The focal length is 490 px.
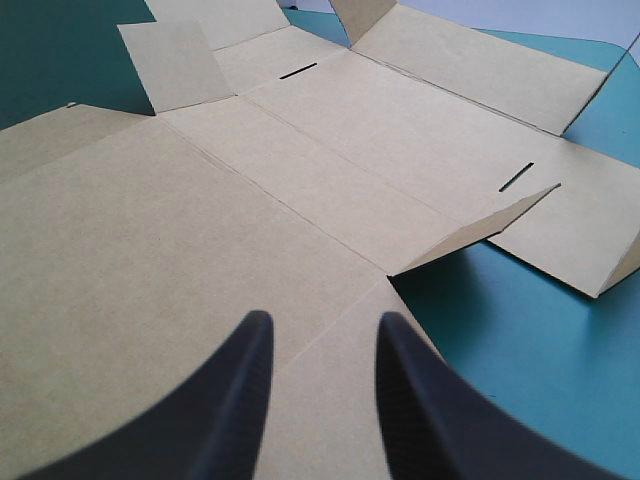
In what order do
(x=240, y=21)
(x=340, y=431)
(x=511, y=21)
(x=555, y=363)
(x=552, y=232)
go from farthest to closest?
(x=511, y=21) > (x=240, y=21) > (x=552, y=232) > (x=555, y=363) > (x=340, y=431)

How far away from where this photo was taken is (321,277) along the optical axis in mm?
339

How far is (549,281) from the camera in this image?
0.35 metres

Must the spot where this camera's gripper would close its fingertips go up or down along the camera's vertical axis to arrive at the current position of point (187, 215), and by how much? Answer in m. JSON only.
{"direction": "up", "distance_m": 0.033}

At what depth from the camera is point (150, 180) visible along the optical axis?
1.328ft

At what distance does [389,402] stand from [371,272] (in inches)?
9.56

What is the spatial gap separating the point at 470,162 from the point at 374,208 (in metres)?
0.12

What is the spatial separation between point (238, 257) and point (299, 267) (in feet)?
0.14

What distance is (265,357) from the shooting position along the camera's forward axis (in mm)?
108

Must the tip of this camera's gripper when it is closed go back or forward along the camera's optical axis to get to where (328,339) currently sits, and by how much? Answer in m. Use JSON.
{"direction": "forward", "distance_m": 0.179}

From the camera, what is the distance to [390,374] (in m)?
0.10

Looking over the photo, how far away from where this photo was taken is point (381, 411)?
112 millimetres

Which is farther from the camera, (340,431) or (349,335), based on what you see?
(349,335)

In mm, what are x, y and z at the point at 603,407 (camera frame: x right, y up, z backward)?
(161, -108, -282)

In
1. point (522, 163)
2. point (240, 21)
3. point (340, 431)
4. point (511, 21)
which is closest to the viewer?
point (340, 431)

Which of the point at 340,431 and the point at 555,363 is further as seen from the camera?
the point at 555,363

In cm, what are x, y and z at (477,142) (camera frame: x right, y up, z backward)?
(15.4, 7.2, -48.1)

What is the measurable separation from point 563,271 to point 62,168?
1.304 feet

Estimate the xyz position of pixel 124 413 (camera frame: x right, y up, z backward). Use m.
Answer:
(-0.101, -0.103, -0.261)

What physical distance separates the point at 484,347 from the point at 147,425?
0.890 feet

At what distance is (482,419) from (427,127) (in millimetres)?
445

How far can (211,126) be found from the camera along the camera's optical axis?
18.65 inches

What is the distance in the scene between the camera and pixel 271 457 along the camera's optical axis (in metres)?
0.25

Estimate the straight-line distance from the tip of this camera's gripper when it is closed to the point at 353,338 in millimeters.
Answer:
187

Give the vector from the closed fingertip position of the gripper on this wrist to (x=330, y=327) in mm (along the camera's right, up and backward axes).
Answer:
(6, -37, -186)

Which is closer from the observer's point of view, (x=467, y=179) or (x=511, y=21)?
(x=467, y=179)

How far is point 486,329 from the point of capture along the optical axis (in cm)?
31.6
